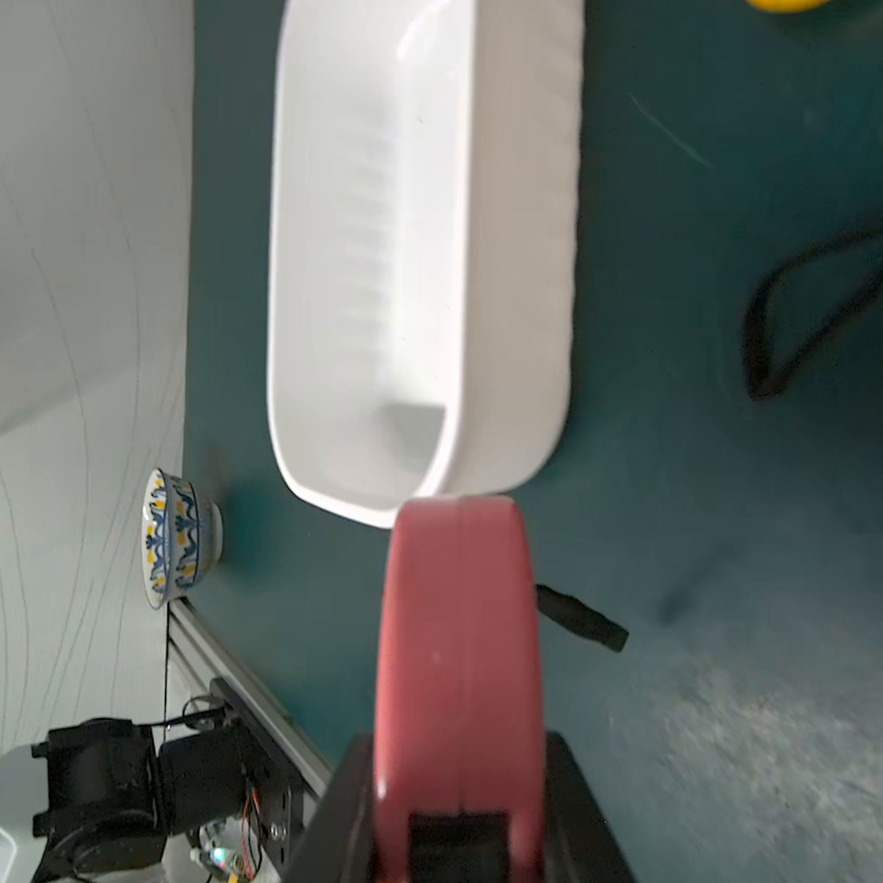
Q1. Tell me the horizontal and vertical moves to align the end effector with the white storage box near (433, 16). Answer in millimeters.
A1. 7 to the left / 122 up

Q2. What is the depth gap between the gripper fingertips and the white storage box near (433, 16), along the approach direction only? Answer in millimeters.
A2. 310

